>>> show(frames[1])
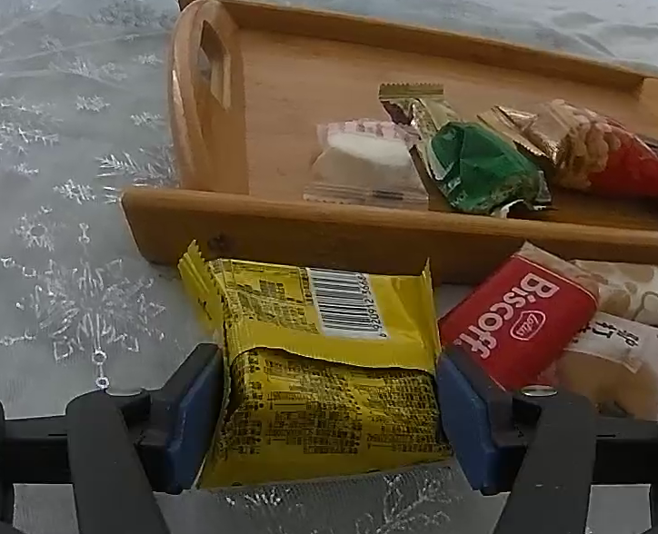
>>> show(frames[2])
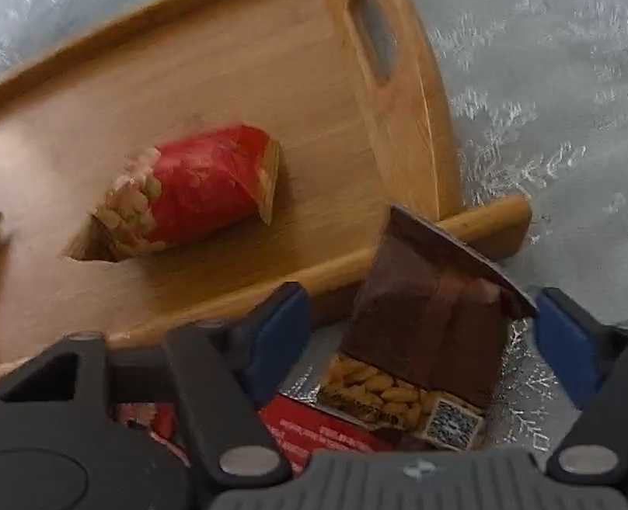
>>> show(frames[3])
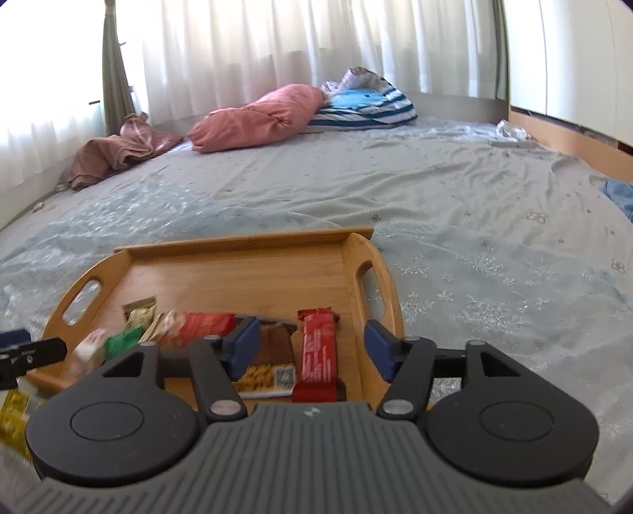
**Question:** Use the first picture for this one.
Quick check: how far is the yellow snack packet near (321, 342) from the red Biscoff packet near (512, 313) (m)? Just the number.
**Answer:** 0.073

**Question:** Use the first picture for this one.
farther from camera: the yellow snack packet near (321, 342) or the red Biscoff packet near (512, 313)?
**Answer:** red Biscoff packet

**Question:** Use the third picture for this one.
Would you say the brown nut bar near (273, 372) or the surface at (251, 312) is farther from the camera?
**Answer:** surface at (251, 312)

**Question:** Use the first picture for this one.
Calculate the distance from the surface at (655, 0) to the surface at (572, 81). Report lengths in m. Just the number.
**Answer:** 0.754

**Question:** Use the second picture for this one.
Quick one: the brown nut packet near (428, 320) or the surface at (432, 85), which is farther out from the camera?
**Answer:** surface at (432, 85)

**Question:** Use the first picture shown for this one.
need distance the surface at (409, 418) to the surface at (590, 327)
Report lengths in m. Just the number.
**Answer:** 0.084

